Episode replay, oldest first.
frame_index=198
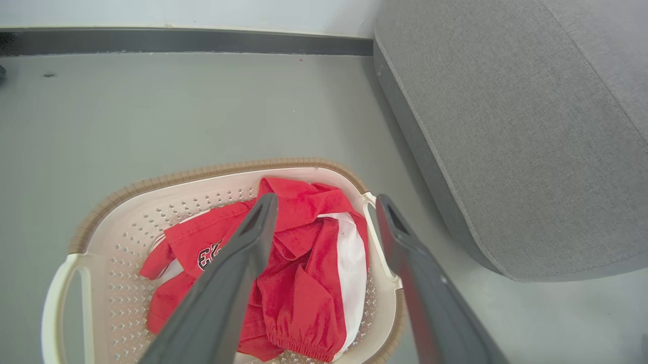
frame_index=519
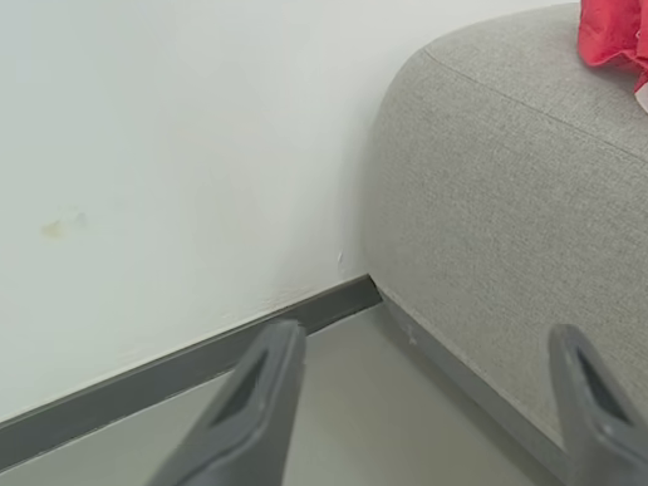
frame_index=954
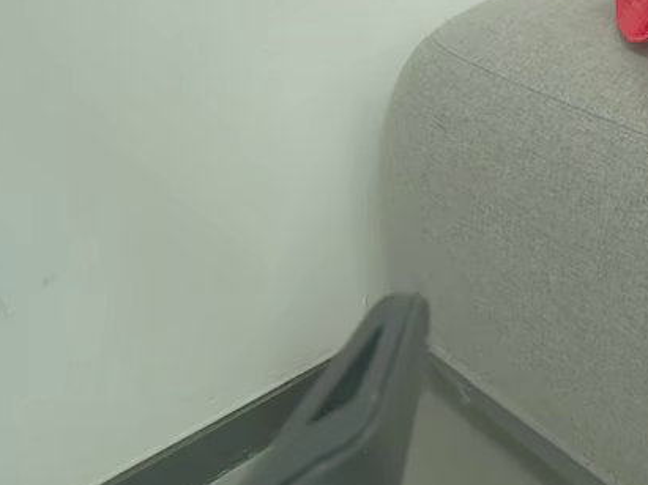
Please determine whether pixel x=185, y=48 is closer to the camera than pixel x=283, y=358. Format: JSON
{"result": true}

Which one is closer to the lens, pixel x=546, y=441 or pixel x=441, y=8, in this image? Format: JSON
{"result": "pixel x=546, y=441"}

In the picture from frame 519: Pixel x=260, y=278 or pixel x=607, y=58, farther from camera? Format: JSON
{"result": "pixel x=260, y=278"}

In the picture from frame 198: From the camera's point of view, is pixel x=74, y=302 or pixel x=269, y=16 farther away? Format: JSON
{"result": "pixel x=269, y=16"}

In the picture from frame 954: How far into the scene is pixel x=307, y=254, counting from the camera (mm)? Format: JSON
{"result_mm": 614}

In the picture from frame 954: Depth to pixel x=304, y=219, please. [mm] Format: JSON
{"result_mm": 601}

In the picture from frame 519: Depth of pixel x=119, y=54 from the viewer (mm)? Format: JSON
{"result_mm": 464}

